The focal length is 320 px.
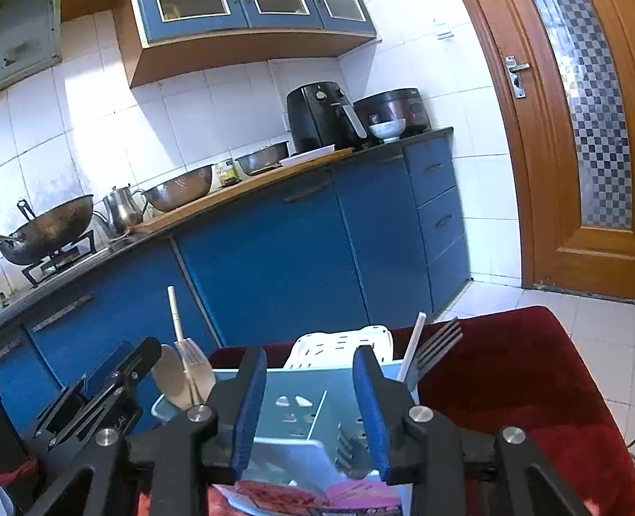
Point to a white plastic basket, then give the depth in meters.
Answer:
[343, 344], 0.320 meters

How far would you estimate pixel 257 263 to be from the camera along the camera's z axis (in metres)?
0.761

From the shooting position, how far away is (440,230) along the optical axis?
1.302 meters

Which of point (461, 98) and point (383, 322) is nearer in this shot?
point (383, 322)

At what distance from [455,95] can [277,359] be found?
133.3 centimetres

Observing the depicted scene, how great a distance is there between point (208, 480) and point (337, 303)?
34.85 inches

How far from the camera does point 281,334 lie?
82.1 centimetres

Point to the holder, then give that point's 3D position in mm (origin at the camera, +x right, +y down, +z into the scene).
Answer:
(301, 417), at (-12, 125, 230)

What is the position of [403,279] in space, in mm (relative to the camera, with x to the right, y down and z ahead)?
(318, 79, 1149)

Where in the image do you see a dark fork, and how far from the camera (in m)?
[351, 453], 0.156 m

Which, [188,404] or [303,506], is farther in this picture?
[188,404]

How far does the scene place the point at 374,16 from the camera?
4.080 ft

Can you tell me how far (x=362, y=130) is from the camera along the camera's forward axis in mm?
1077

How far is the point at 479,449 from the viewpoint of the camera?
0.214ft

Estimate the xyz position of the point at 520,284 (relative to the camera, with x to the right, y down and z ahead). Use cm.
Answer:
(100.0, 11.8, 134.0)

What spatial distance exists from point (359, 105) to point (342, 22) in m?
0.414

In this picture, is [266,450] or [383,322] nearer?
[266,450]

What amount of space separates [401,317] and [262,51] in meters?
1.231

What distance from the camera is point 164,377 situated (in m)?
0.217

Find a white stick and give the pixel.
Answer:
(410, 349)

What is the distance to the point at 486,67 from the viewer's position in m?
1.026
